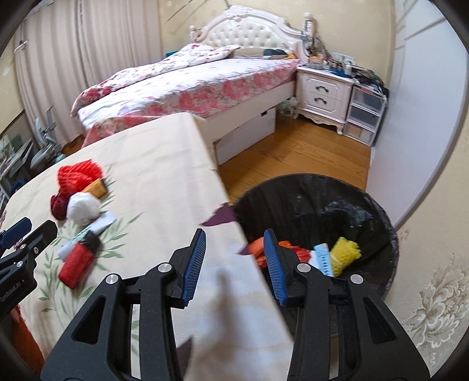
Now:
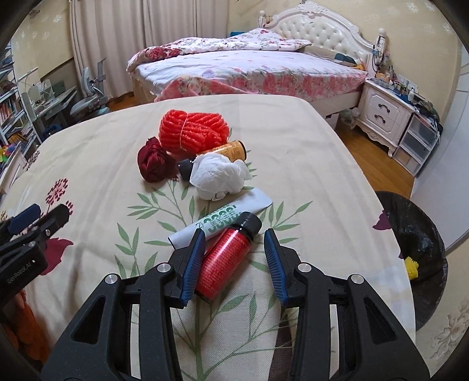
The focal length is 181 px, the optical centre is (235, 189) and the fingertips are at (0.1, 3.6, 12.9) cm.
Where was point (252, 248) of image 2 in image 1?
[98, 255]
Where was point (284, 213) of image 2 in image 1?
[121, 226]
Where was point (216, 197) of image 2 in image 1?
[84, 223]
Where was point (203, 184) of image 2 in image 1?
[71, 215]
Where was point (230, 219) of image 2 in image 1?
[80, 238]
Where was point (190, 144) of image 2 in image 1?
[71, 189]
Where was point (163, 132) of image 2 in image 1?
[59, 184]
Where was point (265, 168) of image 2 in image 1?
[121, 192]
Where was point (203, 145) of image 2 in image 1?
[79, 187]
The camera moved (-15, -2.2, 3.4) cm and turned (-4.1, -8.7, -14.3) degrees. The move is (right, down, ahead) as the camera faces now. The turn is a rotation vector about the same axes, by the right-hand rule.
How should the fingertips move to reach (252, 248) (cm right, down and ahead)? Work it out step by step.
Same point in image 1: (98, 255)
Lens distortion: too large to triangulate
Estimated depth ≈ 13.6 cm
Right of the camera ≈ 1.3 cm
Down from the camera ≈ 4.7 cm
From the fingertips = (right, down, depth) − fingertips = (1.3, 4.7, 13.6) − (0.1, 3.6, 12.9) = (1.2, 1.1, 0.7) cm
Between the fingers? maybe
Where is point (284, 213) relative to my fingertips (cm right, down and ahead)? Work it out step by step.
Same point in image 1: (121, 226)
Lens distortion: too large to triangulate
Estimated depth ≈ 15.7 cm
Right of the camera ≈ 4.4 cm
Down from the camera ≈ 2.2 cm
From the fingertips = (right, down, depth) − fingertips = (4.4, 2.2, 15.7) − (0.1, 3.6, 12.9) = (4.3, -1.4, 2.8) cm
Between the fingers? no
